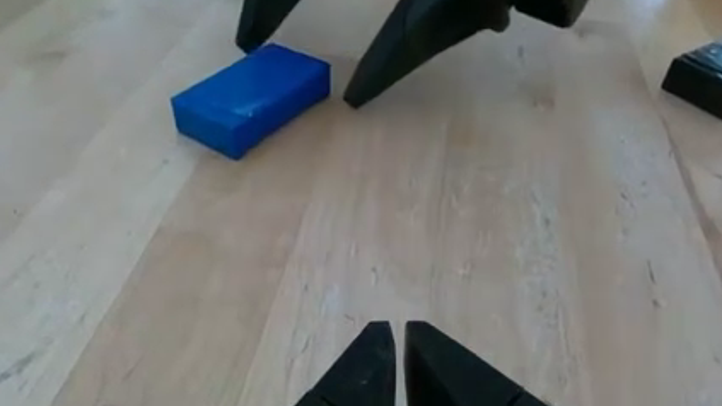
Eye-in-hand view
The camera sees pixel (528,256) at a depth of 7.2 inches.
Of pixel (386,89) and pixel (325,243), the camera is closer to pixel (325,243).
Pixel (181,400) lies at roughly 5.4 inches from the camera.
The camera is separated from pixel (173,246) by 7.1 inches.
